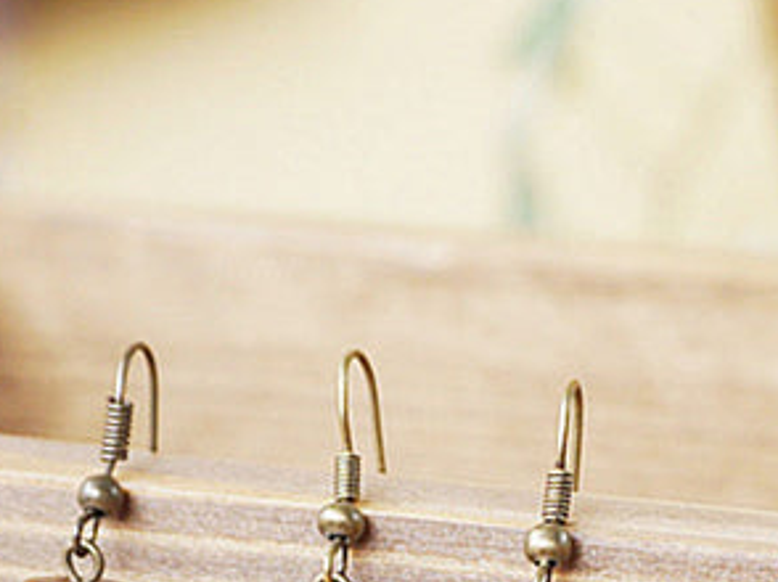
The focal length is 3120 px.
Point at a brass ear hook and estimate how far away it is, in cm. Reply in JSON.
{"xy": [125, 408], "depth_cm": 25.8}
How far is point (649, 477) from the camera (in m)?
0.34
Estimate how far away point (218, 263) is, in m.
0.34
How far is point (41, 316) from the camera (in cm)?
35.5
